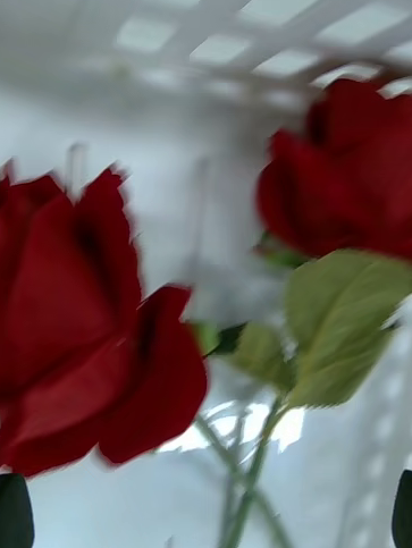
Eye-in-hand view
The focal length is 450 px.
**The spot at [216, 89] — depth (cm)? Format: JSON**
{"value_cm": 16.6}

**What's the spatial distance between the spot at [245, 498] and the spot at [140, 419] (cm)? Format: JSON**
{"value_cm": 13.3}

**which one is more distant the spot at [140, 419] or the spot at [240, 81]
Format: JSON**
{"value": "spot at [240, 81]"}

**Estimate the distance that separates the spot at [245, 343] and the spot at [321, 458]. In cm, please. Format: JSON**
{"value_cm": 9.4}

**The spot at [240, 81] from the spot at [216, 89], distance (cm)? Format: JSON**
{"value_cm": 1.0}

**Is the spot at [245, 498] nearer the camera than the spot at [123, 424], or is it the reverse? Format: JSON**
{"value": "spot at [123, 424]"}

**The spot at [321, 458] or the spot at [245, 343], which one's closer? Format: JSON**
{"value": "spot at [245, 343]"}

